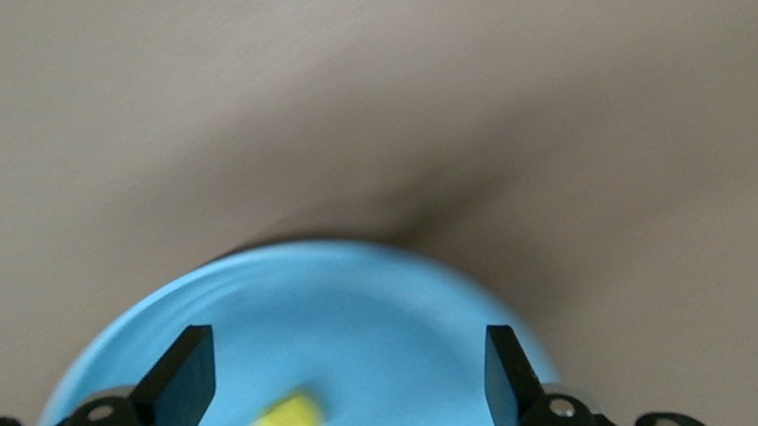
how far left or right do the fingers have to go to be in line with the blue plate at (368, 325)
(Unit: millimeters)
right 5 millimetres
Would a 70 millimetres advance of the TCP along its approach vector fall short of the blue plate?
no
